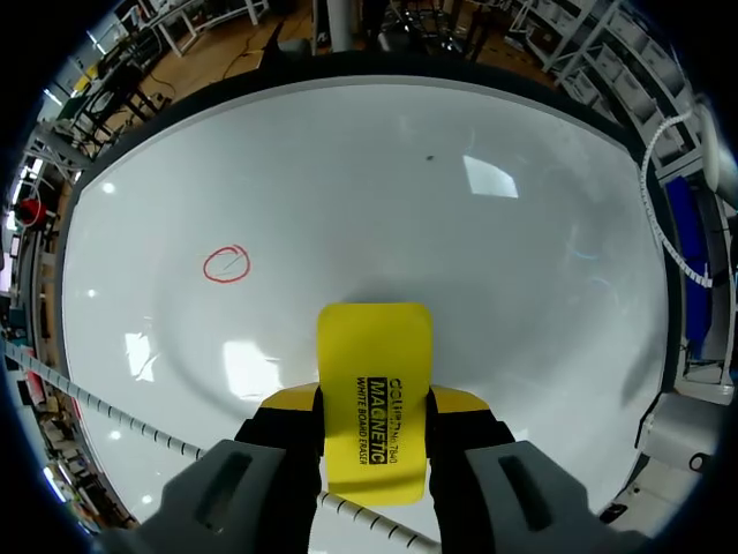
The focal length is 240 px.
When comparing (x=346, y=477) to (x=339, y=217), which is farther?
(x=339, y=217)

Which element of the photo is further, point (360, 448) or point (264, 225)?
point (264, 225)

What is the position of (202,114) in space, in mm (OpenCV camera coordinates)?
(-164, -159, 144)

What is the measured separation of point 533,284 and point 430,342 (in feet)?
0.310

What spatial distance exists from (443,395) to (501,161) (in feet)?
0.522

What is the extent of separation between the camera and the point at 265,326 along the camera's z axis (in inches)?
5.06

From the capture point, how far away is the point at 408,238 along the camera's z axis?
0.136 meters

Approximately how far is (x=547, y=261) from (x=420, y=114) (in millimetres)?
139

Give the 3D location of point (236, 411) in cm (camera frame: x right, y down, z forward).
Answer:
(-8.9, 8.3, 12.2)

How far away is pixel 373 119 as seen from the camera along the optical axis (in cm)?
14.5

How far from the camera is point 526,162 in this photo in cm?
14.6

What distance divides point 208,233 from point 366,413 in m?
0.145

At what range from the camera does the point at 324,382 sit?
3.54 inches

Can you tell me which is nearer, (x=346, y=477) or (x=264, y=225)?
(x=346, y=477)

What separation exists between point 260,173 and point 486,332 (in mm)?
176

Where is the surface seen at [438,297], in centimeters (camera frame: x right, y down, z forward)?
(3.6, 0.8, 13.3)

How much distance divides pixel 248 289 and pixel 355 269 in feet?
0.214

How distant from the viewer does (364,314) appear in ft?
0.311

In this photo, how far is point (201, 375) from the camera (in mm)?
123

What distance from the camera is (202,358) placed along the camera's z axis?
0.409 feet

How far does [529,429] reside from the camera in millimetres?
125
